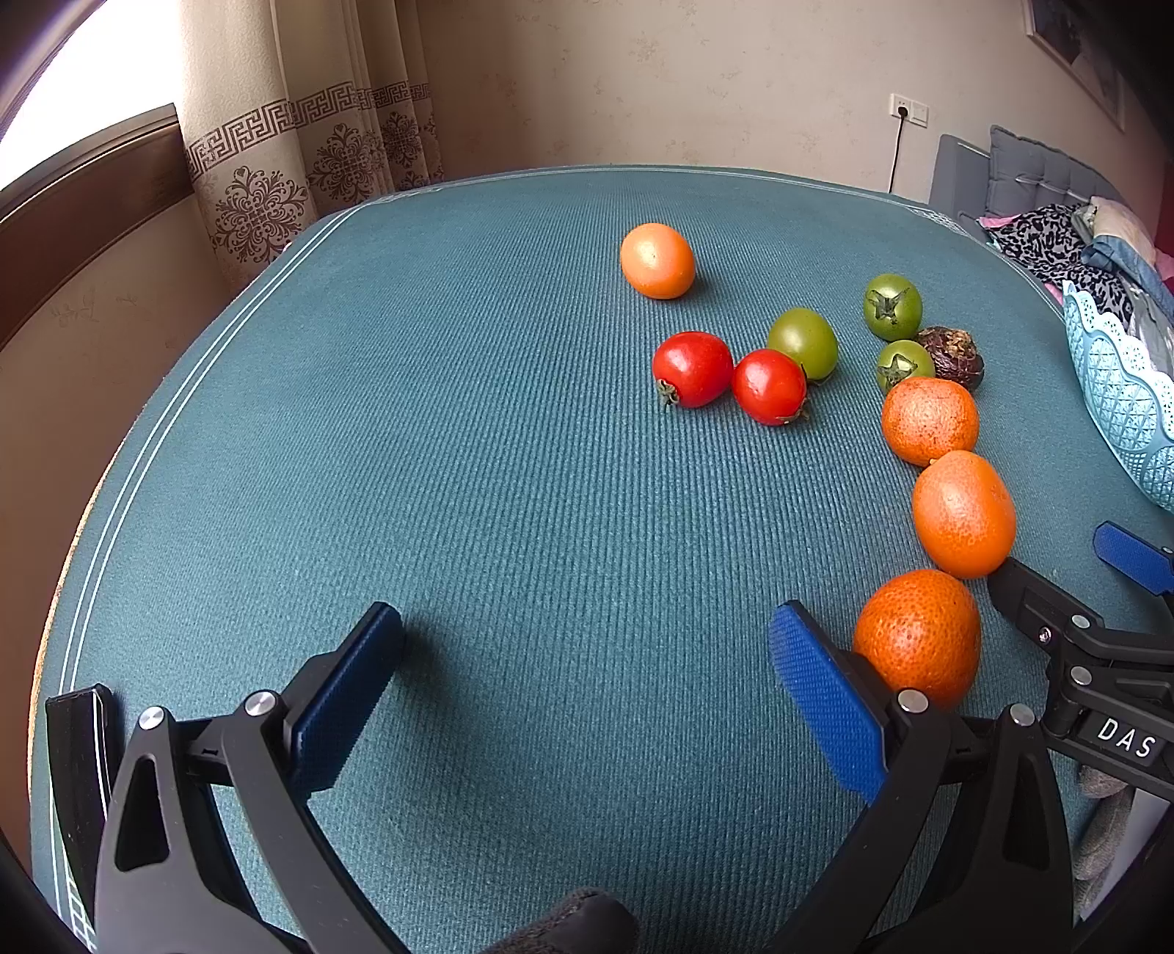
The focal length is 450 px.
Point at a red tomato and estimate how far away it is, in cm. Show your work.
Position in the image: (690, 365)
Opposite edges: (682, 332), (703, 403)
Size in pixels = √((703 − 682)² + (403 − 332)²) = 74 px
True size ≈ 2.6 cm
Distance = focal length × true size / size in pixels = 450 × 2.6 / 74 = 15.8 cm
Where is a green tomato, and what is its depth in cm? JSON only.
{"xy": [800, 332], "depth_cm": 15.1}
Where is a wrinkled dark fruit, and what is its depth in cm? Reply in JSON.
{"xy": [955, 356], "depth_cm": 15.0}
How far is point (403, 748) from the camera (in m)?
0.094
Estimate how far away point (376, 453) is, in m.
0.153
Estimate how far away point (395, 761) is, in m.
0.091
